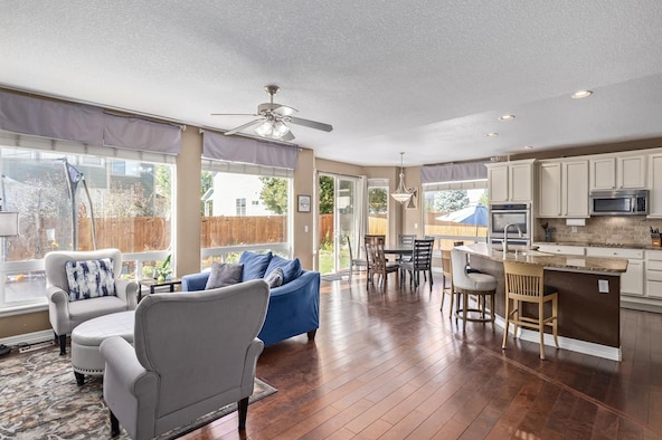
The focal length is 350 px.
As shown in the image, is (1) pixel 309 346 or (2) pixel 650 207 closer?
(1) pixel 309 346

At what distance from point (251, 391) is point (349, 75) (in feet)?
8.74

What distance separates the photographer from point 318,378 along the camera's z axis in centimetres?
296

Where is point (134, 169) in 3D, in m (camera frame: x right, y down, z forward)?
(-2.56, -0.66, 4.67)

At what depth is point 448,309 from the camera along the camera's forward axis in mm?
4989

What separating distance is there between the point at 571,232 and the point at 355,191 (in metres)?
4.53

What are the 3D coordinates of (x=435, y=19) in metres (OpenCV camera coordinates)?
(0.68, -1.30, 2.27)

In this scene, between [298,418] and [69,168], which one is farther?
[69,168]

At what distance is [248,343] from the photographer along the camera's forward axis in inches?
87.8

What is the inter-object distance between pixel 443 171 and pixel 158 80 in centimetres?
630

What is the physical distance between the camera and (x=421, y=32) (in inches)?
95.8

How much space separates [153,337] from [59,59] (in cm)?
266

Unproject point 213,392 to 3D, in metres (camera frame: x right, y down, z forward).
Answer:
(-0.69, 1.02, 2.10)

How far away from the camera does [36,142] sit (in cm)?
389

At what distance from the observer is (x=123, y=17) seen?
2.33 m

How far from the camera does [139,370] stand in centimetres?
185

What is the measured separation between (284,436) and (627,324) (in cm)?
469

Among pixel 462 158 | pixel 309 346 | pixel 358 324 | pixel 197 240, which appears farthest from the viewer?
pixel 462 158

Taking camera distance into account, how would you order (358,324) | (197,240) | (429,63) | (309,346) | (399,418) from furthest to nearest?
(197,240), (358,324), (309,346), (429,63), (399,418)

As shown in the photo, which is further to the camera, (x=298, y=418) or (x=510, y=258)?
(x=510, y=258)

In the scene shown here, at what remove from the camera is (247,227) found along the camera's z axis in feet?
19.6

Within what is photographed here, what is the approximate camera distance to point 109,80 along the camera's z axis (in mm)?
3435

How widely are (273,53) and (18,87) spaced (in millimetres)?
2884
